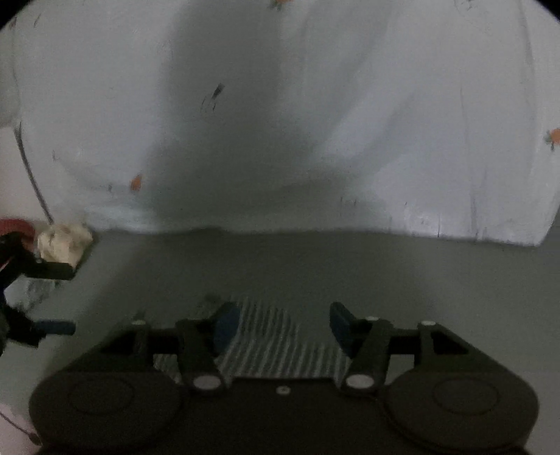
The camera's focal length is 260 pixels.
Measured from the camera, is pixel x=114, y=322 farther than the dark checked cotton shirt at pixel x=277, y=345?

yes

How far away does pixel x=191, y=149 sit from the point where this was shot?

38.7 cm

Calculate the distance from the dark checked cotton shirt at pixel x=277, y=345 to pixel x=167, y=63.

42.1 cm

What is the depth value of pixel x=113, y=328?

36.5 cm

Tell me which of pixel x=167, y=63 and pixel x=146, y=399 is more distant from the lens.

pixel x=167, y=63

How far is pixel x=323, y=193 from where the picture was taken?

40.1 cm

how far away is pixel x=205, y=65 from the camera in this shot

28.4 cm

